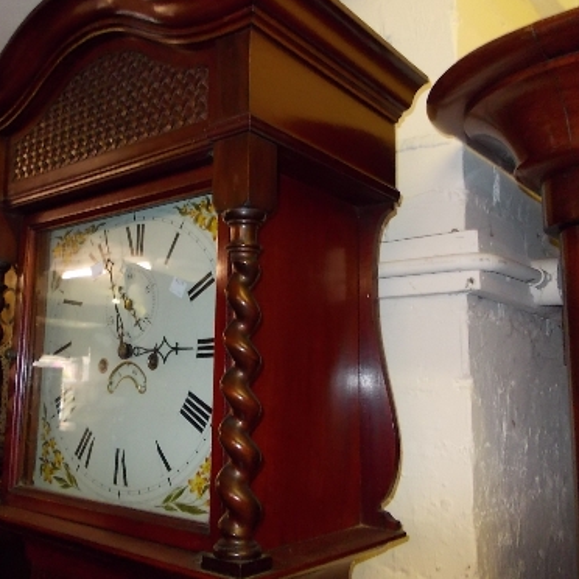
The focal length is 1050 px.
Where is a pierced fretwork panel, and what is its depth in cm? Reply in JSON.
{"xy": [112, 111], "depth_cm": 118.5}
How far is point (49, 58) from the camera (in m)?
1.23
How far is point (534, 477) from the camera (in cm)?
131.0
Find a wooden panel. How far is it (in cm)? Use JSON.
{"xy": [310, 368], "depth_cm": 112.2}
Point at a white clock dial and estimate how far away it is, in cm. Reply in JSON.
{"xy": [129, 358], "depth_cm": 120.8}
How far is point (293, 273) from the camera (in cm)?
111.3
